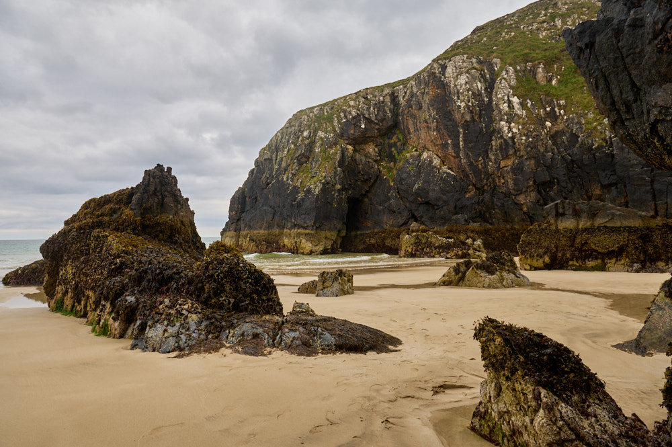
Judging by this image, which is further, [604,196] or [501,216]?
[501,216]

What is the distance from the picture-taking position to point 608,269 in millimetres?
13531

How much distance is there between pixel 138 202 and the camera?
9.05 m

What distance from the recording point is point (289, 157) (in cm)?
5412

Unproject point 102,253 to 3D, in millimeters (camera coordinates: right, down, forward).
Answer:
(-5032, 652, 6617)

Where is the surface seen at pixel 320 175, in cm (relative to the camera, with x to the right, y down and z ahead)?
(-234, -748, 4750)

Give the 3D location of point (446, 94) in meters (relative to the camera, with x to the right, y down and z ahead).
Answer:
(14.95, -17.45, 41.53)

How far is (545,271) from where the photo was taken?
1451 cm

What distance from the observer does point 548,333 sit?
497 centimetres

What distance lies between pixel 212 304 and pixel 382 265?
1994 cm

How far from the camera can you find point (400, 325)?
5766mm

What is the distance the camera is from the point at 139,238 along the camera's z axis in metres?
7.67

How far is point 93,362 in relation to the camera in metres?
3.60

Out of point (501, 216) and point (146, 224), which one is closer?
point (146, 224)

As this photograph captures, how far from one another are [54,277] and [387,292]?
33.7 ft

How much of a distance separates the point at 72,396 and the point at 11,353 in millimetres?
2378

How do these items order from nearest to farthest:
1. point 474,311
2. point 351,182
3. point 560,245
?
1. point 474,311
2. point 560,245
3. point 351,182

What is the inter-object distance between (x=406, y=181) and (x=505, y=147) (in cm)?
1299

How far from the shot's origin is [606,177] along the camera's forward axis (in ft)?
100

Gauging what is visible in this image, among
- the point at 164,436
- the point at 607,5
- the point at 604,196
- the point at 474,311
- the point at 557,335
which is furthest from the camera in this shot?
the point at 604,196

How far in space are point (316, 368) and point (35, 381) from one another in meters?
2.81

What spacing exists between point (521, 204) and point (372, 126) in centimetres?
2516

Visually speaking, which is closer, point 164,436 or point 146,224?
point 164,436
